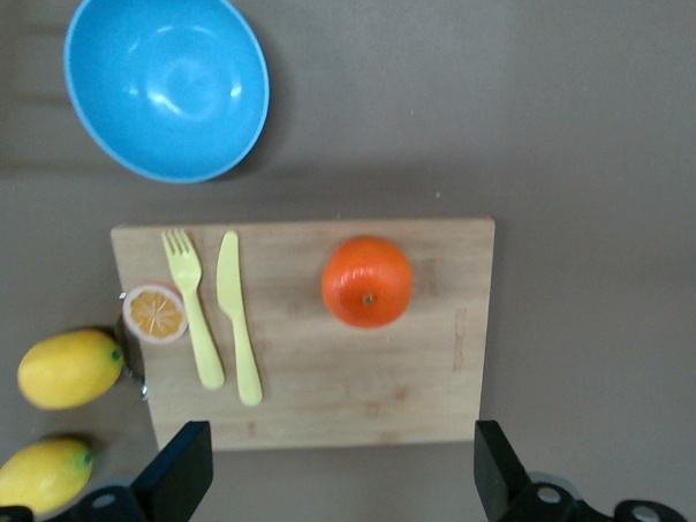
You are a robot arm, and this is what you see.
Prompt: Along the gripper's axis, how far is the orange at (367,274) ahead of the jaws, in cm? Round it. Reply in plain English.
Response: Looking down the gripper's axis, the fingertips are behind the orange at (367,274) by 18 centimeters.

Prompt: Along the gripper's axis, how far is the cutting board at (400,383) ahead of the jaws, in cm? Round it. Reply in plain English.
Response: Looking down the gripper's axis, the fingertips are behind the cutting board at (400,383) by 27 centimeters.

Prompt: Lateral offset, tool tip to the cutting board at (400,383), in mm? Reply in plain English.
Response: Taken left-right from the claw, the cutting board at (400,383) is located 37 millimeters right.

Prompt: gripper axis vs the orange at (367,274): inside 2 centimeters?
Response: no

